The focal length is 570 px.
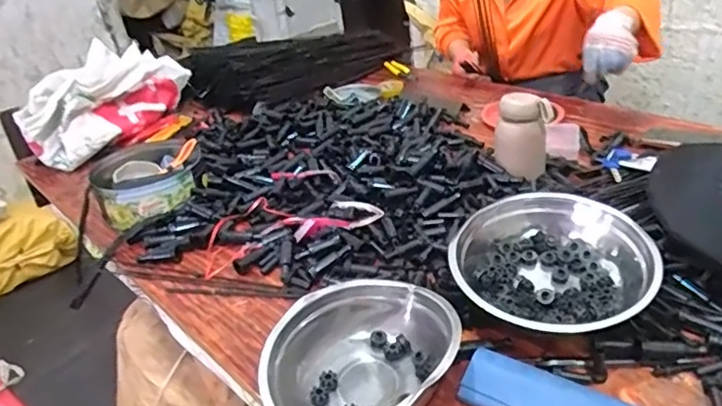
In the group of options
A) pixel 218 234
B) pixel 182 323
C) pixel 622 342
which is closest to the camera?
pixel 622 342

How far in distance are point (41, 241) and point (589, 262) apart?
84.93 inches

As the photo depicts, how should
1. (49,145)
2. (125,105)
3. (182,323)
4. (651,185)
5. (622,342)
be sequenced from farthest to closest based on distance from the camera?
(125,105) > (49,145) > (182,323) > (651,185) > (622,342)

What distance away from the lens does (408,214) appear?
0.839 m

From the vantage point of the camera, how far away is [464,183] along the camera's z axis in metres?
0.887

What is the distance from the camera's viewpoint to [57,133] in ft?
3.851

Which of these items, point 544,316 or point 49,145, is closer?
point 544,316

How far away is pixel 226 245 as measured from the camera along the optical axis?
87.1 centimetres

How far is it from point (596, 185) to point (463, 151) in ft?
0.735

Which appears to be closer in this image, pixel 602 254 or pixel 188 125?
pixel 602 254

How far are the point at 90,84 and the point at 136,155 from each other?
0.250m

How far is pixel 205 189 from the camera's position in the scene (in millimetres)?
986

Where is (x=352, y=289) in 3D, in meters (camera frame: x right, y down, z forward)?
(-0.010, 0.099, 0.647)

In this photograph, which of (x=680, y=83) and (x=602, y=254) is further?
(x=680, y=83)

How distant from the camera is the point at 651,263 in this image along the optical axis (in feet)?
1.939

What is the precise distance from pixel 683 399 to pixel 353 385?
328 millimetres

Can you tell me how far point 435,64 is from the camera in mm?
2325

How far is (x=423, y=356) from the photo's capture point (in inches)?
24.30

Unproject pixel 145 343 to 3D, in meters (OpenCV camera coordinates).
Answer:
(-0.371, 0.242, 0.998)

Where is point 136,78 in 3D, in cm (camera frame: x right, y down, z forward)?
(-49.5, -27.5, 127.7)

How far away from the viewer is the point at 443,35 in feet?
5.425

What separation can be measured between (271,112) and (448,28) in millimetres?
662

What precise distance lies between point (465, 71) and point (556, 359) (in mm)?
978
